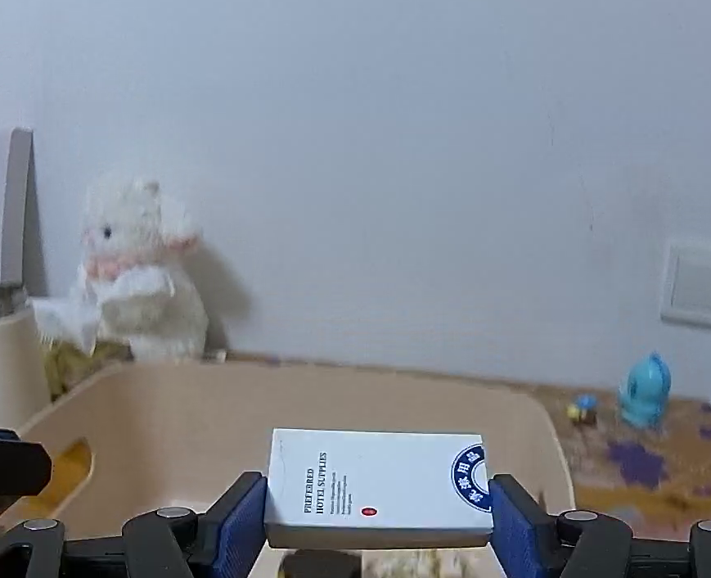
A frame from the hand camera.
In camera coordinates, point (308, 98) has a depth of 619 mm.
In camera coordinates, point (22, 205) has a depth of 713 mm.
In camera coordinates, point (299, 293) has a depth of 686 mm.
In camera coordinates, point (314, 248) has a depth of 666 mm.
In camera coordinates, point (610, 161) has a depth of 563 mm.
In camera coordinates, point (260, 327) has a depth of 711 mm.
